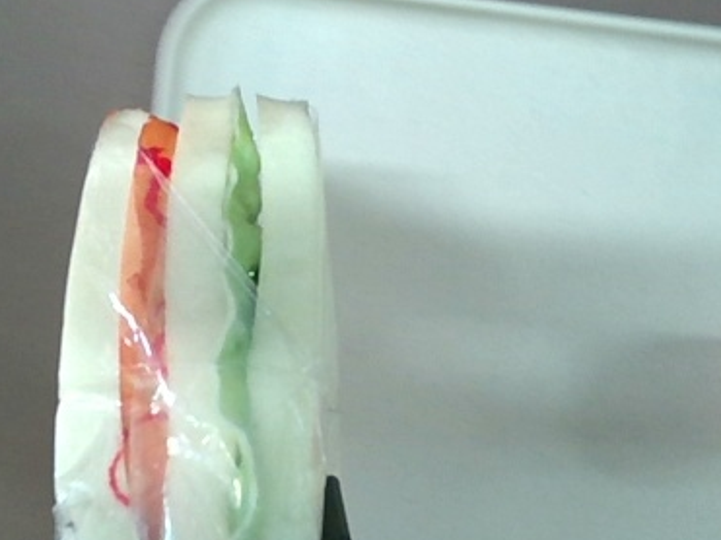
Operator: Which of the spot at (183, 169) or the spot at (628, 105) is the shorter distance from the camera?
Robot: the spot at (183, 169)
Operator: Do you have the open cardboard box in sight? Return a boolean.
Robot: false
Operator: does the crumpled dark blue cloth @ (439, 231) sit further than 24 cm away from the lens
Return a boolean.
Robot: The camera can't see the crumpled dark blue cloth from here.
Operator: Locate a sandwich and estimate the distance from the camera (centimetres).
Robot: (197, 401), 13 cm
